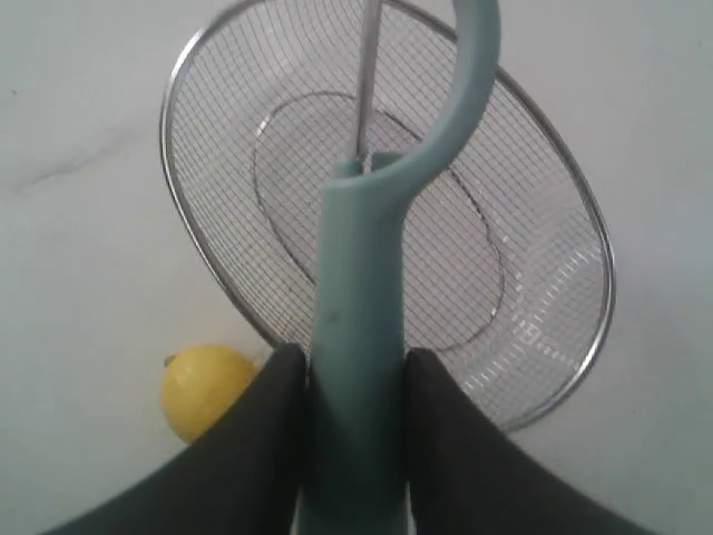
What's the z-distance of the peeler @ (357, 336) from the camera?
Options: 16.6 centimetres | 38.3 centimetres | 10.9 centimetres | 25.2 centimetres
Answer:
10.9 centimetres
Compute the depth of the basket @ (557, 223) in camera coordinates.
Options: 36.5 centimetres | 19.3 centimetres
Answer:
36.5 centimetres
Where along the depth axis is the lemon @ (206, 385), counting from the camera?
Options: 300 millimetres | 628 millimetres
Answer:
300 millimetres
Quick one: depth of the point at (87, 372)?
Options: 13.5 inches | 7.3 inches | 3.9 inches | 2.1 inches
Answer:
13.5 inches
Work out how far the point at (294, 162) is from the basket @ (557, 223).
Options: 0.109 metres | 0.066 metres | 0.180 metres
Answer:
0.180 metres
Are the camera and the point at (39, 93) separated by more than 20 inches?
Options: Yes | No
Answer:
No
